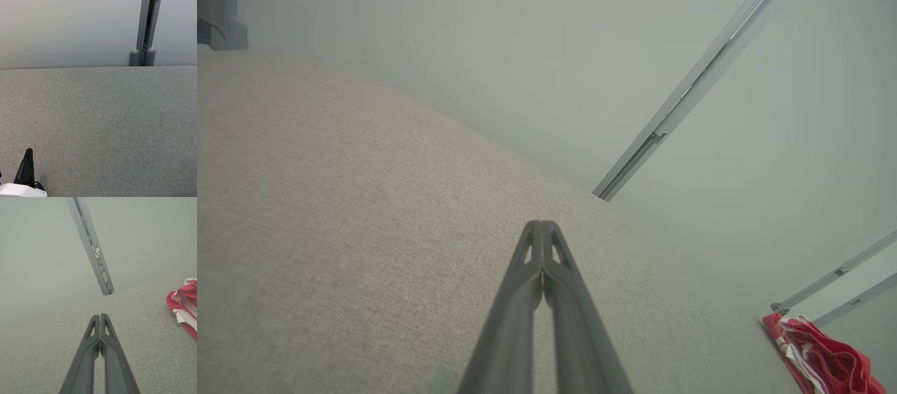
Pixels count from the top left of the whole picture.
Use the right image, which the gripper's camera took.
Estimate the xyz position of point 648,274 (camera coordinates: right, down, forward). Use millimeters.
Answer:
(135, 87, 355)

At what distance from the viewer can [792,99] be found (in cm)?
66.3

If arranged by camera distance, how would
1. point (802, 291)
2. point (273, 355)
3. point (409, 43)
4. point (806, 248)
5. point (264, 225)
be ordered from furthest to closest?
point (802, 291) → point (806, 248) → point (409, 43) → point (264, 225) → point (273, 355)

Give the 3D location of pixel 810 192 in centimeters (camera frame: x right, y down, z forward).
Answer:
(83.1, -4.9, 80.8)

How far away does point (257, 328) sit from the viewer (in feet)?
0.418

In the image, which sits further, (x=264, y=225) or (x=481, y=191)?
(x=481, y=191)

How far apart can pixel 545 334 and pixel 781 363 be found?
0.412 metres

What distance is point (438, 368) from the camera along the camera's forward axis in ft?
0.509

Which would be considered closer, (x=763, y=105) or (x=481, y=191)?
(x=481, y=191)

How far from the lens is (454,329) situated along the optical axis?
0.571ft

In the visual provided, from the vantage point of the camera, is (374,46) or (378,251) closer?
(378,251)

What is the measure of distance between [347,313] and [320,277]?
2.8cm

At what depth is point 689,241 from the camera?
92.1cm

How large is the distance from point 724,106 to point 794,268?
757 mm

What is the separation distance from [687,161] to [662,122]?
146mm

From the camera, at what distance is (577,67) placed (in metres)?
0.624

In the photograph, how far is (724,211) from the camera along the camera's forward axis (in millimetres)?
853

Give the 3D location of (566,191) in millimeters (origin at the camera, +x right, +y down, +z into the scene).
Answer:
(31, -27, 423)

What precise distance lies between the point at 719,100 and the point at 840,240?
0.757 meters

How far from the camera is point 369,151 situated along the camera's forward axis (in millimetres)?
253

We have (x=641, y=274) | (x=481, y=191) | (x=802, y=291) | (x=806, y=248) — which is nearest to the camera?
(x=481, y=191)

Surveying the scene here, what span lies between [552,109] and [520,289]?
66.2 cm

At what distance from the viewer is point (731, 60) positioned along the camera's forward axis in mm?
624
